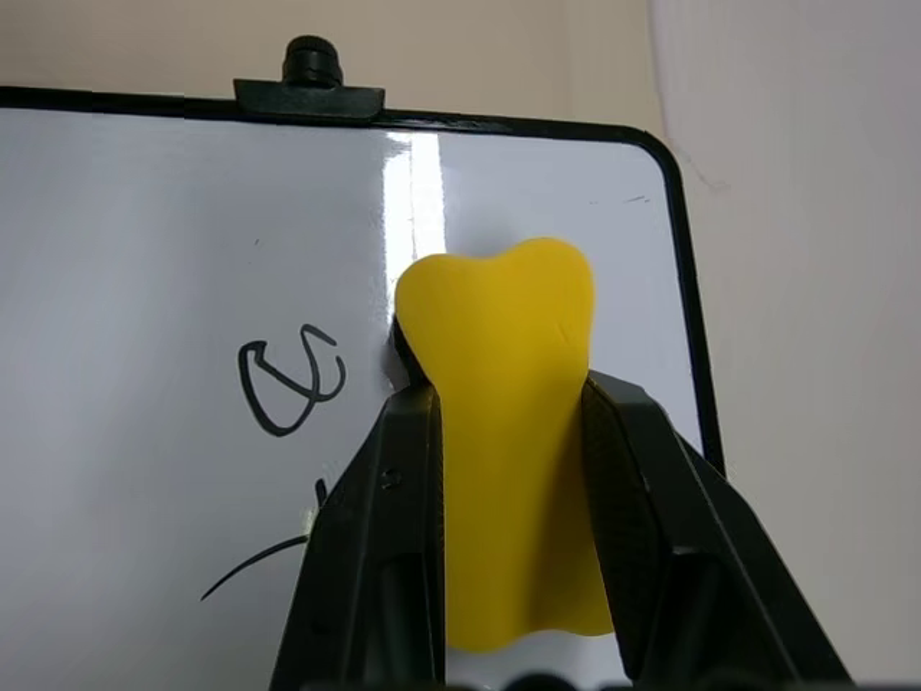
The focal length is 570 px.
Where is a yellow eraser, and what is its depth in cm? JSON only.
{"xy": [504, 434], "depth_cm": 9.6}
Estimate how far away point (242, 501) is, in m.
0.106
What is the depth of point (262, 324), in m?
0.113
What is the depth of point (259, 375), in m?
0.111
